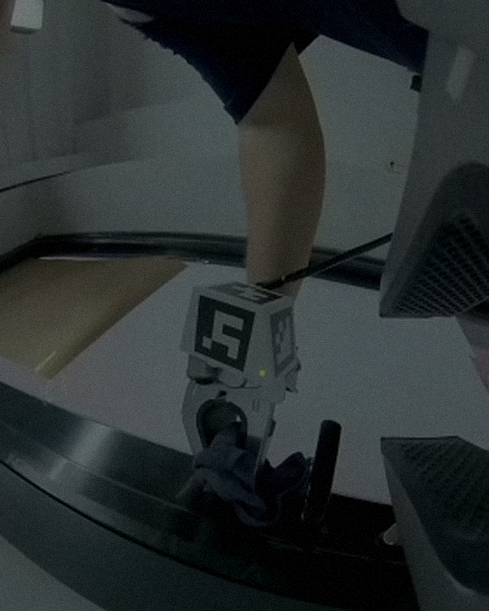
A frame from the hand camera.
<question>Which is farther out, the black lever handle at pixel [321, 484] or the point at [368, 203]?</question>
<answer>The point at [368, 203] is further.</answer>
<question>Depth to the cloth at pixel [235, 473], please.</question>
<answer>Roughly 19.3 cm from the viewpoint.</answer>
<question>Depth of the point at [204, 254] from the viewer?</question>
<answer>Estimated at 96.2 cm.</answer>
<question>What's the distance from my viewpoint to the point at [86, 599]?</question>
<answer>That's 11.1 cm.</answer>
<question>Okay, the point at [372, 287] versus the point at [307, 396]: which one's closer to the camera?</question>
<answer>The point at [307, 396] is the nearer one.</answer>
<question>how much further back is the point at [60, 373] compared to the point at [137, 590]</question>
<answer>The point at [60, 373] is 31.0 cm farther back.</answer>
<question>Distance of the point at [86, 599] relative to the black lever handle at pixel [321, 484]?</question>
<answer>Approximately 24.0 cm.</answer>
